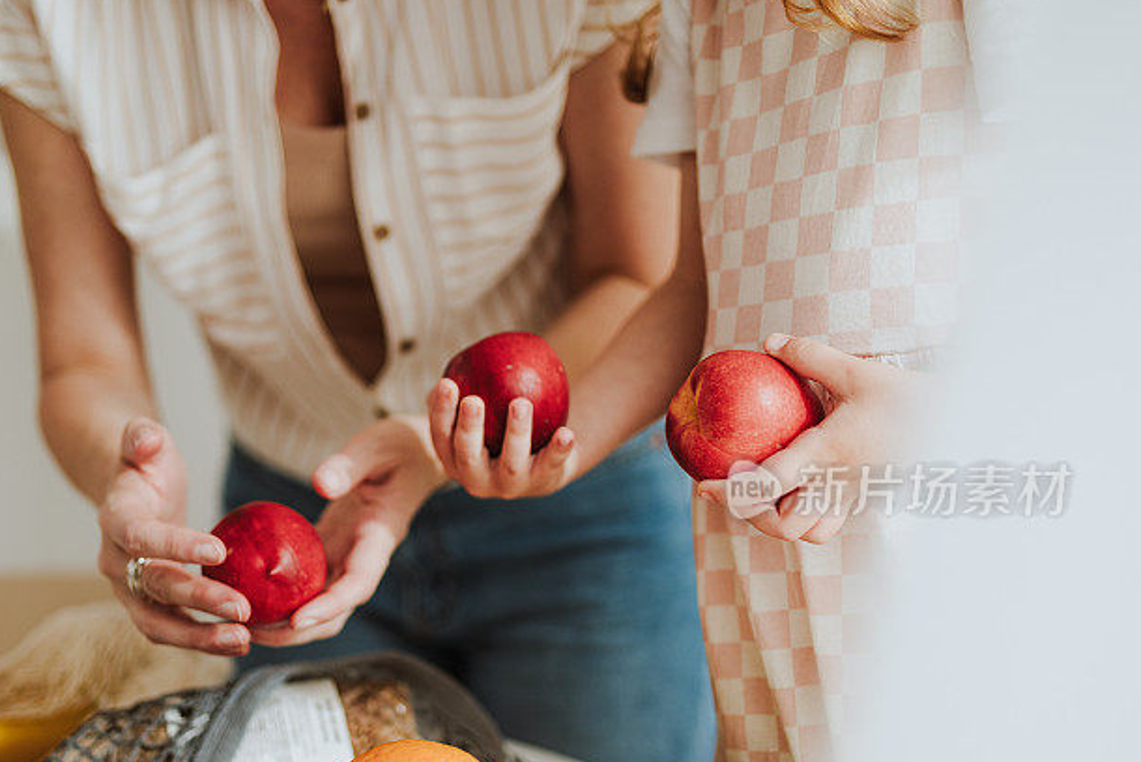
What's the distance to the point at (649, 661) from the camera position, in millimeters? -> 1160mm
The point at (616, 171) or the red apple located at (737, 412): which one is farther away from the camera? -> the point at (616, 171)
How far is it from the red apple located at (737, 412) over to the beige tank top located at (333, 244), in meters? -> 0.489m
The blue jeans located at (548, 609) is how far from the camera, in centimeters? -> 117.3cm
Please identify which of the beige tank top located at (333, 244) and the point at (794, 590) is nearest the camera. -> the point at (794, 590)
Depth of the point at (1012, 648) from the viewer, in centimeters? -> 63.4cm
